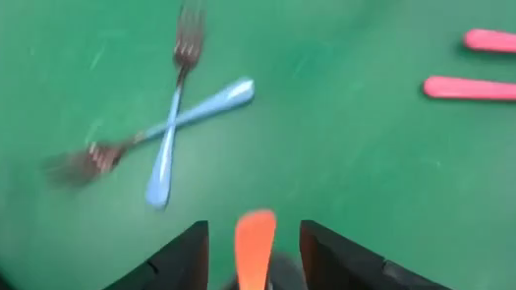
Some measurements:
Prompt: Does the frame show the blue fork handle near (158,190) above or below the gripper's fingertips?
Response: above

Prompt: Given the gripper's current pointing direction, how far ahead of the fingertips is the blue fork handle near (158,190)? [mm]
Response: 133 mm

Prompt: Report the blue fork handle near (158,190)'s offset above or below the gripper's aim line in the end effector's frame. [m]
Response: down 0.036 m

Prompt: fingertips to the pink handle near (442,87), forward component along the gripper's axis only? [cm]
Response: 20.4 cm

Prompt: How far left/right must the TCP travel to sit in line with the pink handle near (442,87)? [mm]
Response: right 187 mm

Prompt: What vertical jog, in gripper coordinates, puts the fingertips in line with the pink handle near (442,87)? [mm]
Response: up 36 mm

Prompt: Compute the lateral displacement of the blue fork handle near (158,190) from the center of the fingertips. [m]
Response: left 0.063 m

